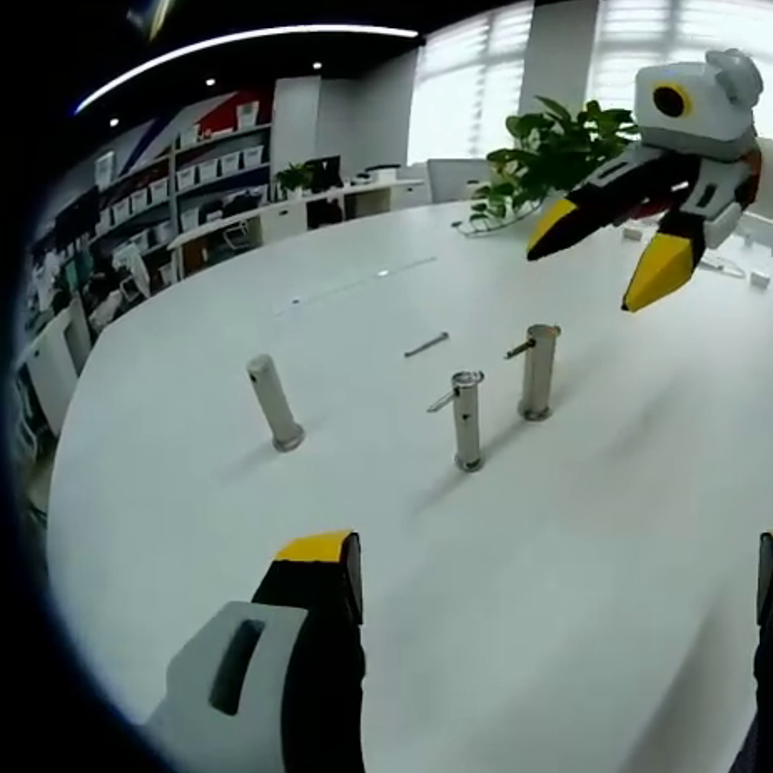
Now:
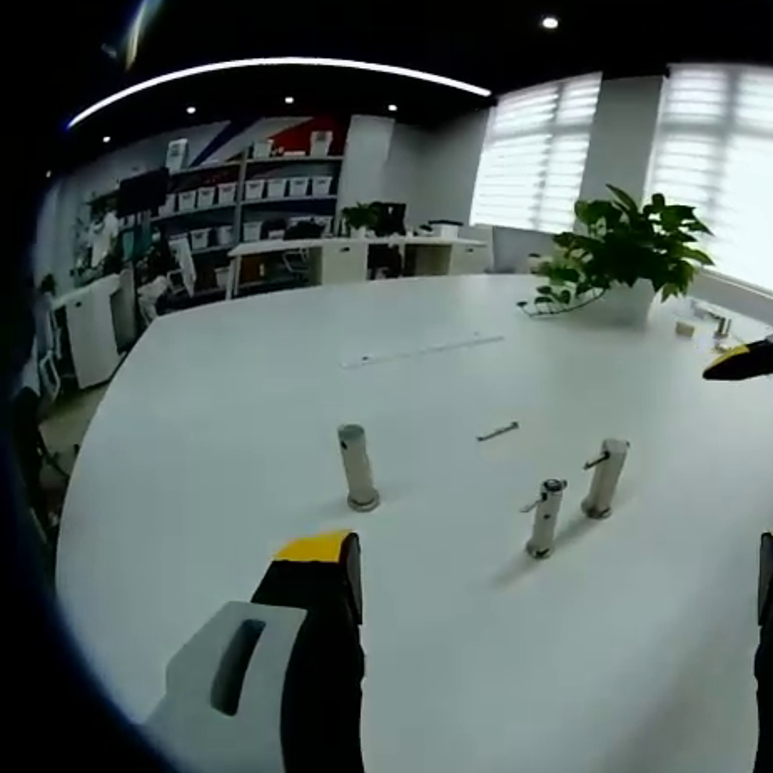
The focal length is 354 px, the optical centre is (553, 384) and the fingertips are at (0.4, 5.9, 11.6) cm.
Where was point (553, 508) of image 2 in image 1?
[471, 405]
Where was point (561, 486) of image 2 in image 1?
[476, 378]
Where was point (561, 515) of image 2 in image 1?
[486, 415]
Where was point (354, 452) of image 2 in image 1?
[267, 386]
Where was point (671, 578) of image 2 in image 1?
[624, 477]
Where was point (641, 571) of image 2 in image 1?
[589, 473]
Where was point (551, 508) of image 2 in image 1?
[469, 405]
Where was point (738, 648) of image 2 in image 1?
[707, 547]
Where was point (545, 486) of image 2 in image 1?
[456, 380]
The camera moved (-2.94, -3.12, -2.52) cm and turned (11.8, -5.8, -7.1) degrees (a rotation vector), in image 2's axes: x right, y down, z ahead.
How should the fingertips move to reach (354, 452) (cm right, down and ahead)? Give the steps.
In image 1: (267, 386)
Lens distortion: too large to triangulate
Depth ~ 20.6 cm
Right of the camera ~ -13.3 cm
Down from the camera ~ 4.6 cm
From the fingertips = (right, down, depth) - fingertips = (-13.3, 4.6, 20.6) - (0.4, 5.9, 11.6) = (-13.7, -1.3, 9.0) cm
Would closing now pinch that exact spot? no
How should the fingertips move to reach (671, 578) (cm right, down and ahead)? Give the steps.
In image 1: (624, 477)
Lens distortion: too large to triangulate
Depth ~ 21.8 cm
Right of the camera ~ 8.5 cm
Down from the camera ~ 14.0 cm
From the fingertips = (right, down, depth) - fingertips = (8.5, 14.0, 21.8) - (0.4, 5.9, 11.6) = (8.1, 8.1, 10.2) cm
Would closing now pinch that exact spot? no
